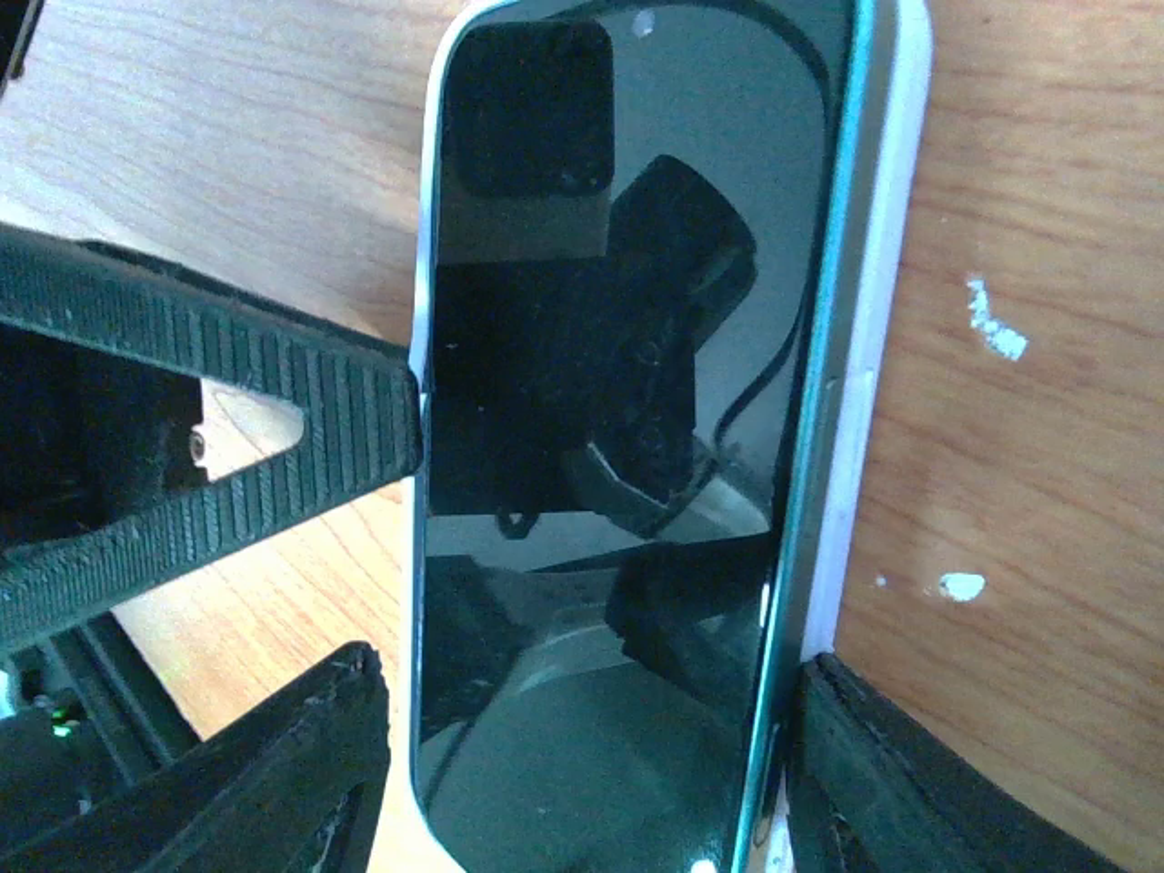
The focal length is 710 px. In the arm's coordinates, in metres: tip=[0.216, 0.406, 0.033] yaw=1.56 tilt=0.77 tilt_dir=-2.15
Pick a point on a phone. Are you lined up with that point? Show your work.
Phone: pixel (664, 186)
Spot straight below the gripper: (631, 654)
Gap right in the picture ≈ 0.005 m
Gap up in the picture ≈ 0.065 m
Picture right, in the arm's axes = (cos(yaw), sin(yaw)) = (cos(1.56), sin(1.56)) = (0.011, 1.000)
Picture up, in the arm's axes = (-sin(yaw), cos(yaw)) = (-1.000, 0.011)
Move = gap right · picture right + gap up · picture up = 0.005 · (0.011, 1.000) + 0.065 · (-1.000, 0.011) = (-0.065, 0.006) m
Goal = tip + move = (0.216, 0.406) + (-0.065, 0.006) = (0.151, 0.412) m
Length of the move = √((-0.065)² + 0.006²) = 0.065 m
Lined up (within 0.02 m)? 0.065 ≥ 0.02, so no
